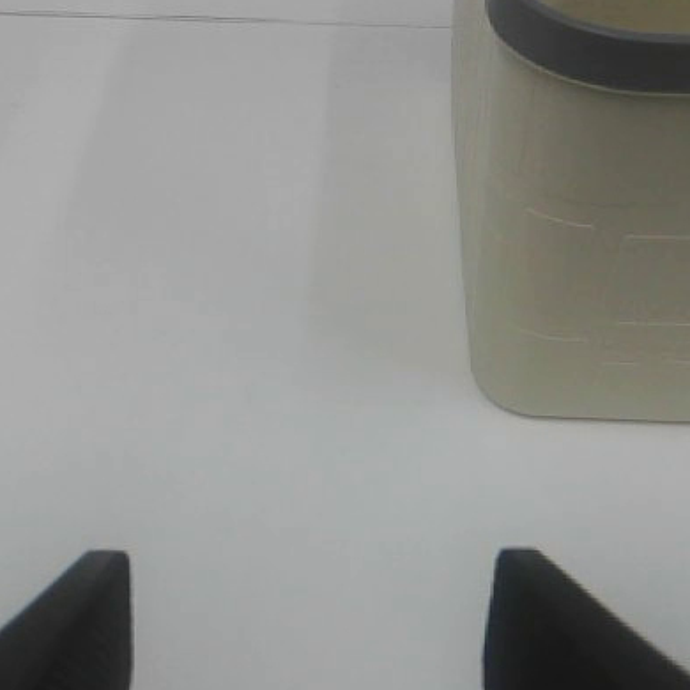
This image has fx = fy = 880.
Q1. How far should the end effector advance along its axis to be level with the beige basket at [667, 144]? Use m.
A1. That'd be 0.197 m.

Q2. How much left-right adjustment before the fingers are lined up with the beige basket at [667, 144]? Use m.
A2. About 0.122 m to the right, I think.

